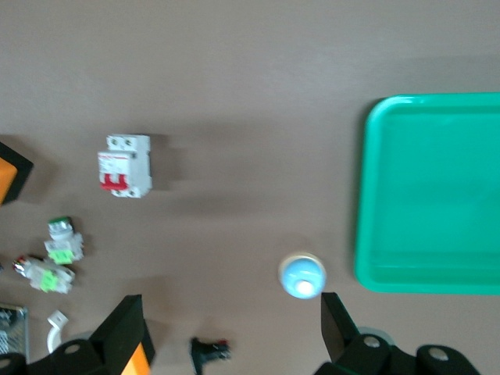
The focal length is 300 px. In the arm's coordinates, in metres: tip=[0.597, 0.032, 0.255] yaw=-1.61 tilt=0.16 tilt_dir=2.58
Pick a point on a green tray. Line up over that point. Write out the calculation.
Green tray: pixel (430, 216)
Where the gripper would land: (257, 184)
Offset right in the image ≈ 0.239 m
Offset up in the image ≈ -0.045 m
Image right, in the arm's axes = (cos(yaw), sin(yaw)) = (cos(-1.61), sin(-1.61)) = (-0.039, -0.999)
Image up, in the arm's axes = (-sin(yaw), cos(yaw)) = (0.999, -0.039)
Move = offset right × image right + offset up × image up = 0.239 × (-0.039, -0.999) + (-0.045) × (0.999, -0.039) = (-0.054, -0.237) m
New position = tip + move = (0.597, 0.032) + (-0.054, -0.237) = (0.543, -0.205) m
Distance to move = √((-0.054)² + (-0.237)²) = 0.243 m
Lined up already (within 0.02 m)? 0.243 ≥ 0.02, so no
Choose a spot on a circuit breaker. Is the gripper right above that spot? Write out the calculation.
Circuit breaker: pixel (123, 164)
Where the gripper would land: (257, 184)
Offset right in the image ≈ -0.153 m
Offset up in the image ≈ 0.039 m
Image right, in the arm's axes = (cos(yaw), sin(yaw)) = (cos(-1.61), sin(-1.61)) = (-0.039, -0.999)
Image up, in the arm's axes = (-sin(yaw), cos(yaw)) = (0.999, -0.039)
Move = offset right × image right + offset up × image up = -0.153 × (-0.039, -0.999) + 0.039 × (0.999, -0.039) = (0.045, 0.151) m
New position = tip + move = (0.597, 0.032) + (0.045, 0.151) = (0.642, 0.183) m
Distance to move = √(0.045² + 0.151²) = 0.158 m
Lined up (within 0.02 m)? 0.158 ≥ 0.02, so no
